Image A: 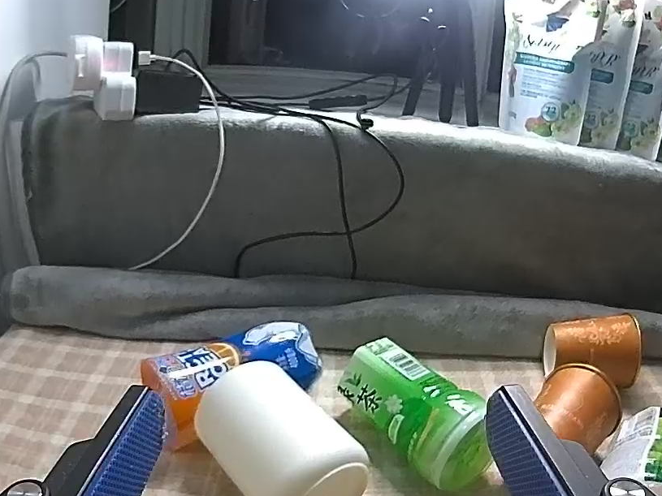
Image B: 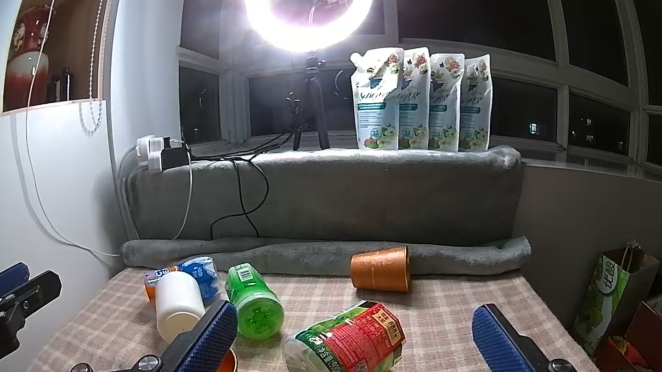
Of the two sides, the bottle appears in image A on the right.
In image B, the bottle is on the left.
